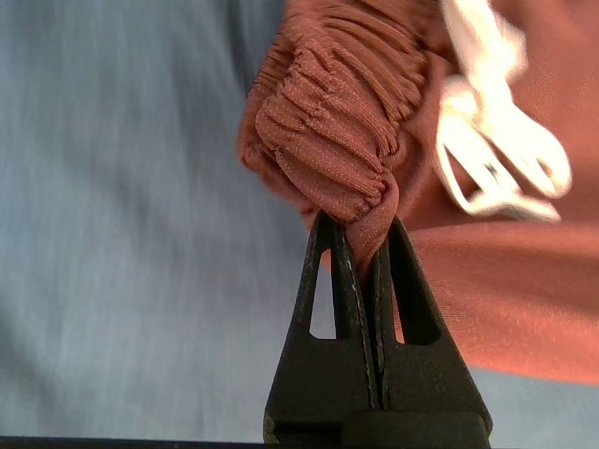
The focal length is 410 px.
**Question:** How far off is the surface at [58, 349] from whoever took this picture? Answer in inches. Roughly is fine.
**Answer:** Close to 5 in.

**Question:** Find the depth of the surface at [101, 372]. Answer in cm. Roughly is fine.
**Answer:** The surface at [101, 372] sits about 14 cm away.

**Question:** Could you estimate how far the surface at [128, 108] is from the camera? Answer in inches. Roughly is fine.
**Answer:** Approximately 5 in.

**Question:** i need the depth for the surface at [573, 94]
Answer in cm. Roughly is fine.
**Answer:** Its depth is about 15 cm.

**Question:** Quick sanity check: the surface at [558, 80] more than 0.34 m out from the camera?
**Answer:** No.

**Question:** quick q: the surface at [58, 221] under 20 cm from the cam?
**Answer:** Yes.

